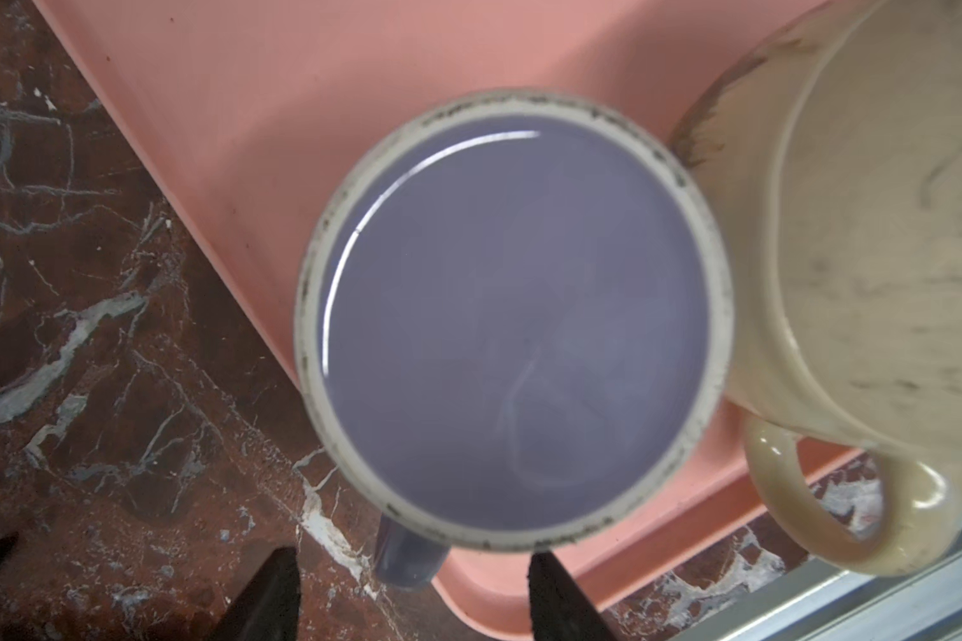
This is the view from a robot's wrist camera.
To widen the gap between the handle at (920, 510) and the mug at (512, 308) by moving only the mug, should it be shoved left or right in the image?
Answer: Left
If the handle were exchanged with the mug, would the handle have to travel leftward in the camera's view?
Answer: Yes
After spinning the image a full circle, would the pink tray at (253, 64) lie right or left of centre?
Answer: Left
